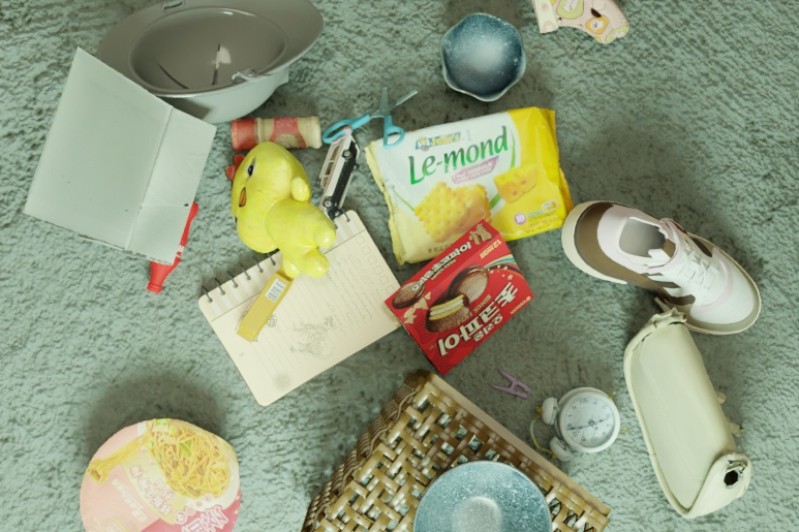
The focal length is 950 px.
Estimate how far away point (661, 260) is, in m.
1.099
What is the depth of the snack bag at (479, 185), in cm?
118.2
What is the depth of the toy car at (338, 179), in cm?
116.6
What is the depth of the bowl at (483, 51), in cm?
119.8
